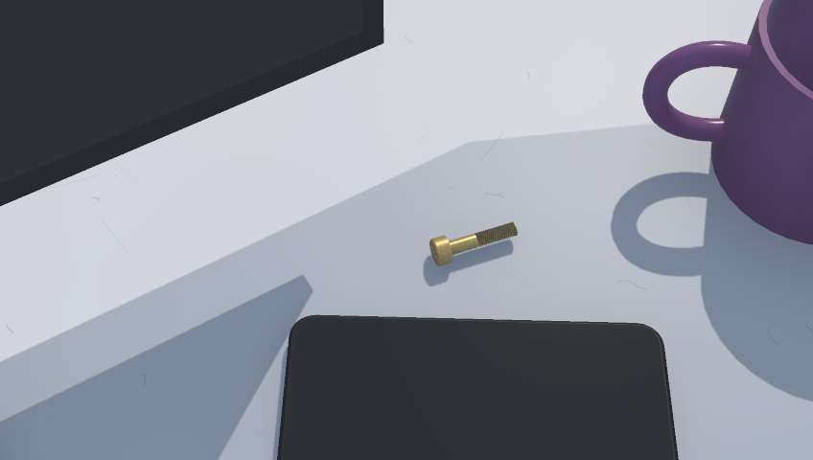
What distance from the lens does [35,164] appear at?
1.186 ft

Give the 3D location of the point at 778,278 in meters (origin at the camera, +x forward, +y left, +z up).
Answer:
(0.440, -0.148, -0.019)

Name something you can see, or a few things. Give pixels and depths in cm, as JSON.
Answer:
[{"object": "bolt", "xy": [468, 242], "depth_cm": 43.9}]

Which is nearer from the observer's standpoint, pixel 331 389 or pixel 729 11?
pixel 331 389

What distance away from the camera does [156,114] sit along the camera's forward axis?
0.375 m

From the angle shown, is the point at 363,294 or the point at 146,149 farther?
the point at 146,149

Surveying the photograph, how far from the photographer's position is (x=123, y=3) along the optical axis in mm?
332

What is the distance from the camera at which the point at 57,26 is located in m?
0.325

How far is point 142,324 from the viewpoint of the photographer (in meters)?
0.425

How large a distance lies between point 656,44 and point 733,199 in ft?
0.306

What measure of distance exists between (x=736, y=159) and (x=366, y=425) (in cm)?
18.6

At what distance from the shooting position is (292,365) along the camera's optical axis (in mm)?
407

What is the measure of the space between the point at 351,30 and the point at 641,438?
0.178 m

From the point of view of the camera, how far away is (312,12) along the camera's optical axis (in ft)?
1.243

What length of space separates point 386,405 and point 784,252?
0.578ft

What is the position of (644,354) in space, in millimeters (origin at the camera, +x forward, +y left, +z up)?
(411, -89, -46)

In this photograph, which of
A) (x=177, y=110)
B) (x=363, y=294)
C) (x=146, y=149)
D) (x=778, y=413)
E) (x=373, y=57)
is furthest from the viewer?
(x=373, y=57)

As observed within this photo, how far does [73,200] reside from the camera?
459 millimetres
